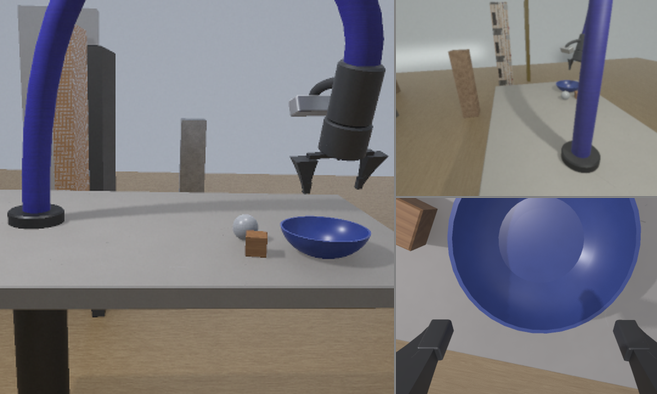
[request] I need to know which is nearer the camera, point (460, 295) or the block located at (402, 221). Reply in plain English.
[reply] I'd say the block located at (402, 221).
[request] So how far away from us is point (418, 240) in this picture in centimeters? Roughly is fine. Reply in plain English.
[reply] The camera is 17 cm from point (418, 240).
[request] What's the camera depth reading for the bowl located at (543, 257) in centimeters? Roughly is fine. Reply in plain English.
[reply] I'd say 19 cm.
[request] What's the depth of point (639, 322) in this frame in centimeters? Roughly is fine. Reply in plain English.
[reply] That's 22 cm.
